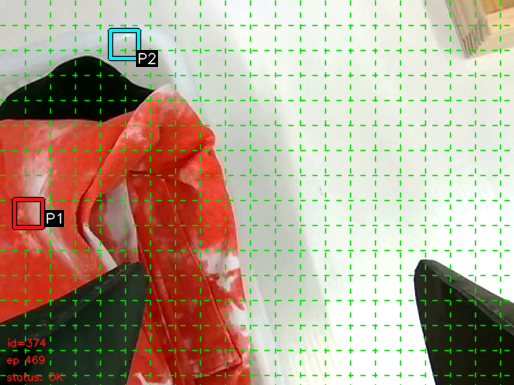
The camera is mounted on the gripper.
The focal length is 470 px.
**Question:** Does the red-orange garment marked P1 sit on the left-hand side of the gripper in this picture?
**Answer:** Yep

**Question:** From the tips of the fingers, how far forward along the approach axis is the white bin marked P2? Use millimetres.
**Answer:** Something like 216 mm.

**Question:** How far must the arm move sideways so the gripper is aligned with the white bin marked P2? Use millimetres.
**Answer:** 107 mm to the left, roughly.

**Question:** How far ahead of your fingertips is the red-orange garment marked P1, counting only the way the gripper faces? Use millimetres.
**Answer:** The red-orange garment marked P1 is 80 mm ahead.

